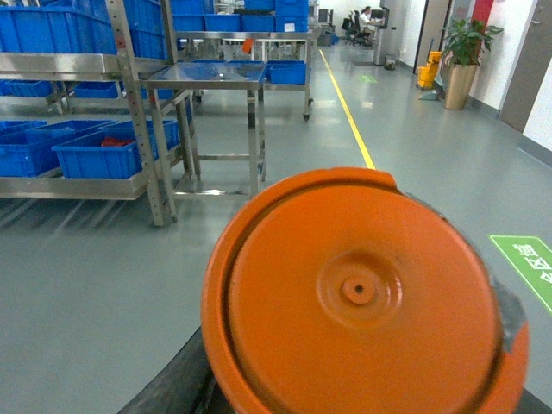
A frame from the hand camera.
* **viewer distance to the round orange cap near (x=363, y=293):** 0.07 meters
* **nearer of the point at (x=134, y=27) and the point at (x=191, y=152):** The point at (x=134, y=27)
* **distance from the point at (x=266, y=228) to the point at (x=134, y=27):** 2.07 meters
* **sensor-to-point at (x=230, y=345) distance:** 0.07 meters
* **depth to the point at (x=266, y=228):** 0.07 meters
